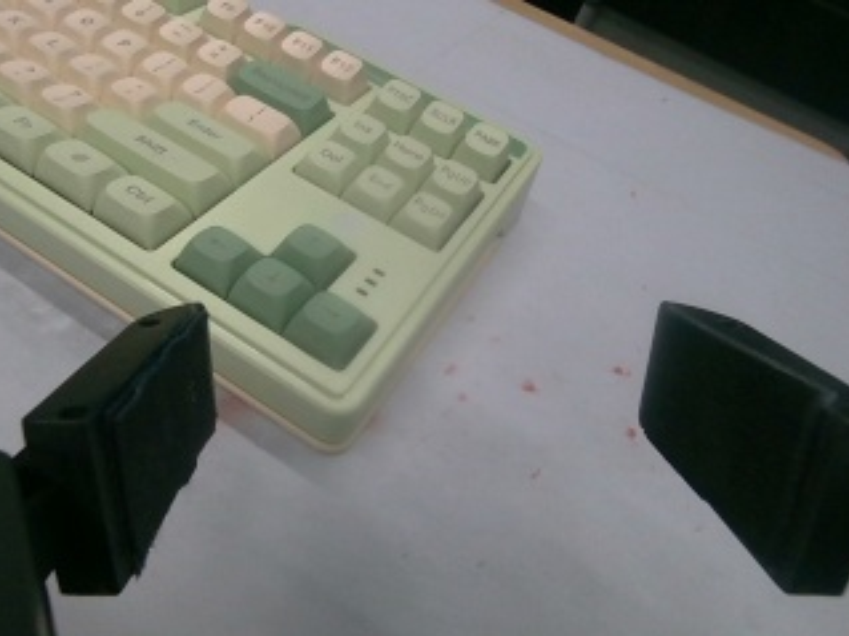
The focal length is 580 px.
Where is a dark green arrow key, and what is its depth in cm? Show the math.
Location: (278, 283)
Opposite edges: (246, 271), (291, 312)
Apparent span = √((291 - 246)² + (312 - 271)²) = 61 px
Physical span ≈ 1.7 cm
Distance = focal length · physical span / apparent span = 580 · 1.7 / 61 = 16.2 cm
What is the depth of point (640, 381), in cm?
20.8
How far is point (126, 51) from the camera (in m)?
0.209
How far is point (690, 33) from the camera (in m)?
1.423
